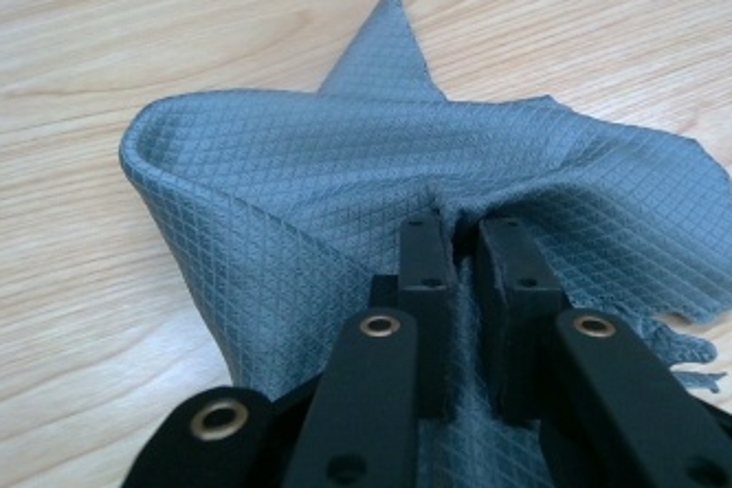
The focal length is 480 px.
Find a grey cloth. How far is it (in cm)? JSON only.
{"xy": [282, 176], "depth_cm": 11.2}
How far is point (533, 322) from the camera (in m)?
0.076
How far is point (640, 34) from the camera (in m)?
0.162
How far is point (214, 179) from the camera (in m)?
0.111
